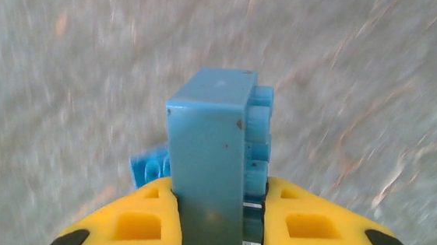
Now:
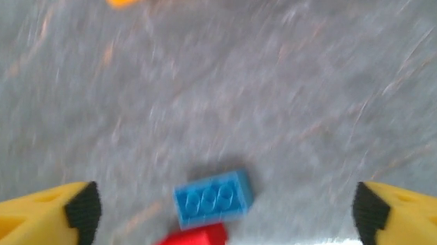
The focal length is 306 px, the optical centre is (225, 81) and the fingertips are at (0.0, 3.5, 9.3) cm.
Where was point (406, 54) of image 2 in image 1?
out of view
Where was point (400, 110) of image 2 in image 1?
[377, 50]
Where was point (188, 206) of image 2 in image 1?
[148, 177]
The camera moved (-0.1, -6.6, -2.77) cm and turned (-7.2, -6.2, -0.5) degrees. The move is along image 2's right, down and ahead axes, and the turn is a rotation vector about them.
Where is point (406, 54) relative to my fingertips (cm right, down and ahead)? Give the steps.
Match in image 1: out of view, so can't triangulate
Depth ≈ 21.8 cm
Right of the camera ≈ 13.1 cm
Down from the camera ≈ -2.0 cm
Offset = (right, down, depth) − fingertips = (13.1, -2.0, 21.8) − (0.0, 3.5, 9.3) = (13.1, -5.5, 12.5) cm
Between the fingers? no
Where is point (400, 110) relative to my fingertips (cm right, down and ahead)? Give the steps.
Match in image 1: (377, 50)
Lens distortion: small
Without the rotation = (377, 50) rotated by (7.2, 6.2, 0.5) degrees = (425, 9)
Shift in y = 9 − 110 = -101 px
Pixels from centre = 9 − 81 = -72 px
Depth = (focal length × move down − pixels from centre × move ahead) / shift = (306 × (-6.6) − (-72) × (-2.77)) / (-101) = (-2019.6 − 199.44) / (-101) = -2219.04 / (-101) = 22.0 cm
Right of the camera ≈ 12.8 cm
Down from the camera ≈ 2.1 cm
Offset = (right, down, depth) − fingertips = (12.8, 2.1, 22.0) − (0.0, 3.5, 9.3) = (12.8, -1.4, 12.7) cm
Between the fingers? no
